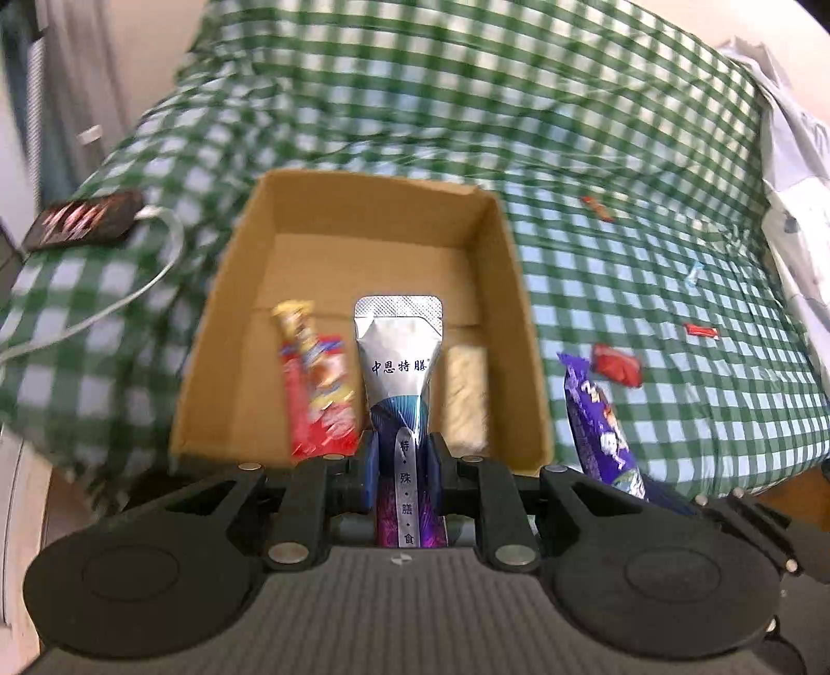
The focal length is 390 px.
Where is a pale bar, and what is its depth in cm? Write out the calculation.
Location: (467, 400)
Opposite edges: (443, 398), (487, 400)
Size in pixels = sqrt((487 - 443)**2 + (400 - 398)**2) = 44 px
True size ~ 4.3 cm
Depth = focal length * true size / size in pixels = 390 * 4.3 / 44 = 38.1 cm
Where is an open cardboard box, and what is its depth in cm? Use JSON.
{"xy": [363, 213], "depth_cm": 46.4}
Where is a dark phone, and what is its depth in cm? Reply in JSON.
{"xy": [83, 221], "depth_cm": 27.8}
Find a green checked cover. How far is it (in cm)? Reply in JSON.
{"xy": [623, 130], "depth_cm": 59.1}
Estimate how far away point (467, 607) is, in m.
0.047
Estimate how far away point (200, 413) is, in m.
0.275
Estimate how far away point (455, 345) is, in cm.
39.4
